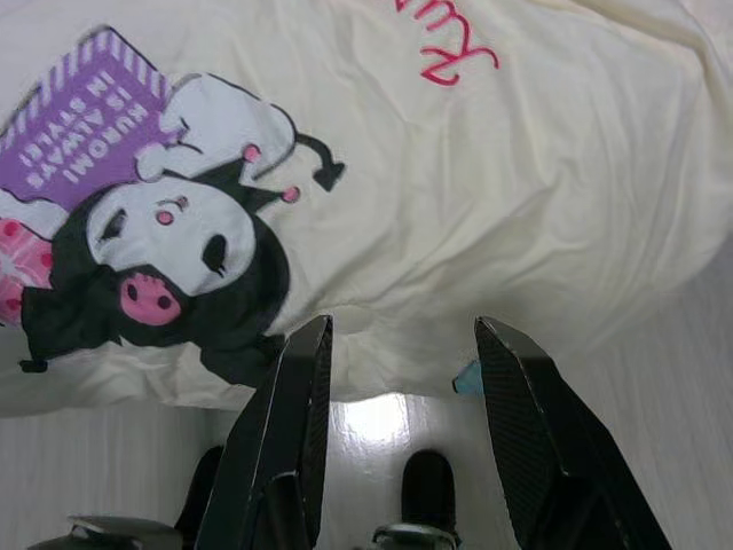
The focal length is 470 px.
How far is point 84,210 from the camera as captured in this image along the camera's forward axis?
281mm

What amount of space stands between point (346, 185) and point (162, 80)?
13.3cm

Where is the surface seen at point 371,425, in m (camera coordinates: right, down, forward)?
(0.002, 0.218, 0.692)

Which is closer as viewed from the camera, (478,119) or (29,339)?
(478,119)

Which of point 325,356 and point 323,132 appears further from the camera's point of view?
point 323,132

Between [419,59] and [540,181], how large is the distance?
0.331ft

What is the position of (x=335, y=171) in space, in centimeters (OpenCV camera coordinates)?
(-2.0, -6.1, 27.6)

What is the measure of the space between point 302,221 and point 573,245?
16.2 cm

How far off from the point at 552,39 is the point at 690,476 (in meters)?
0.651

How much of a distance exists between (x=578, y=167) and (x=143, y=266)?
260 mm

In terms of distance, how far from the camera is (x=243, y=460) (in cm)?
7.1

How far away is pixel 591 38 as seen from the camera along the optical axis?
0.891 feet

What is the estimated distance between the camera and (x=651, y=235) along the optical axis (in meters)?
0.294

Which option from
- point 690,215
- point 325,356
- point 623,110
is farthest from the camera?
point 690,215

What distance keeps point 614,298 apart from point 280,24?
281 millimetres

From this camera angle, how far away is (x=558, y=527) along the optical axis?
0.076 metres

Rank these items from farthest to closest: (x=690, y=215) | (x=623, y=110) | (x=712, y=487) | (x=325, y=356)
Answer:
1. (x=712, y=487)
2. (x=690, y=215)
3. (x=623, y=110)
4. (x=325, y=356)

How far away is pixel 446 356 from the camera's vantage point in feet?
1.125

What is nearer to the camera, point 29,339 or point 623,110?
point 623,110

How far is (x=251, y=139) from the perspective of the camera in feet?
0.926

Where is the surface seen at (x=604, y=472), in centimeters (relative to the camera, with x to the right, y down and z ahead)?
(3.4, 2.9, 7.0)

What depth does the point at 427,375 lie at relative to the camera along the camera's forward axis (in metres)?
0.355

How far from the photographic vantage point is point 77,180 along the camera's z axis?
0.280 m
